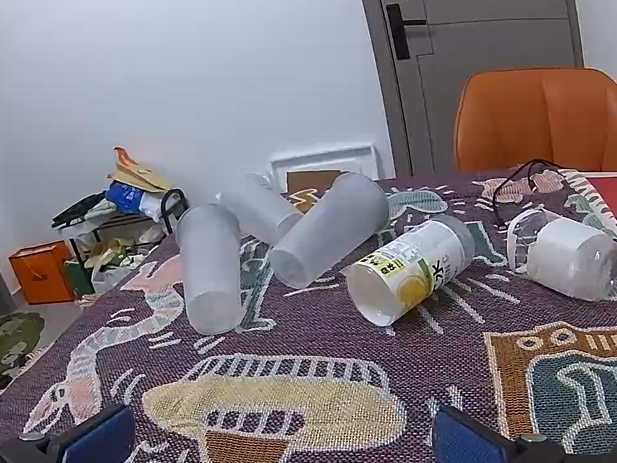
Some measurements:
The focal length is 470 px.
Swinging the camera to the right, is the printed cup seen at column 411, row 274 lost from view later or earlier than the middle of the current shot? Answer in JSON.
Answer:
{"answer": "later"}
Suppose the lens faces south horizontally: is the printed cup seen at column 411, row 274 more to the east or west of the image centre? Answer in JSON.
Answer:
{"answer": "west"}
